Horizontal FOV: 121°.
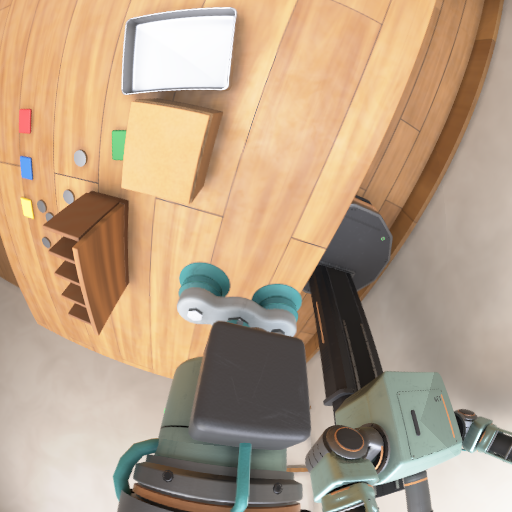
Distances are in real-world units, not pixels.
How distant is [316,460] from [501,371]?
703 mm

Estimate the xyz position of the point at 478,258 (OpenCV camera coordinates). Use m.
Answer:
(0.879, 0.010, 0.678)

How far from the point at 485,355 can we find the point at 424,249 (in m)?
0.618

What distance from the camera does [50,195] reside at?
432mm

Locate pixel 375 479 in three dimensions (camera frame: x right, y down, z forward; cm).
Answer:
(20.2, 37.9, 25.1)

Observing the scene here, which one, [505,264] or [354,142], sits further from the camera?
[505,264]

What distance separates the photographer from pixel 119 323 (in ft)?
2.276

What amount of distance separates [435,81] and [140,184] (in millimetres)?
1424

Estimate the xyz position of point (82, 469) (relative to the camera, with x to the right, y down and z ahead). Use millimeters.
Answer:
(-1330, 1636, 994)

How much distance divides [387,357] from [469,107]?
1359 mm

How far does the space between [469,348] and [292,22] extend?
108.1 centimetres

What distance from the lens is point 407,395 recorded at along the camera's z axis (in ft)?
1.415

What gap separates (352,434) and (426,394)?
26.6 cm

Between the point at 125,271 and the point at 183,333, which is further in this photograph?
the point at 183,333

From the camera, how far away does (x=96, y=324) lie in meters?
0.413

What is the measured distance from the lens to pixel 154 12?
23.1 cm

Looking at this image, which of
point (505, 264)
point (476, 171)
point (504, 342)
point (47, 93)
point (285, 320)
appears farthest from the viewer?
point (476, 171)

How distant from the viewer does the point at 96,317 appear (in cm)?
40.9

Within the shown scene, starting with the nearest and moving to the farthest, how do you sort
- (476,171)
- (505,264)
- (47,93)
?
(47,93) → (505,264) → (476,171)

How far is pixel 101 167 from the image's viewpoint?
40.0 centimetres

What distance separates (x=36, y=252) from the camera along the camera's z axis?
54.1cm

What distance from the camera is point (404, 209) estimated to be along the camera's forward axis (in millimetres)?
1198

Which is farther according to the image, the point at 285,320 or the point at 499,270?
the point at 499,270
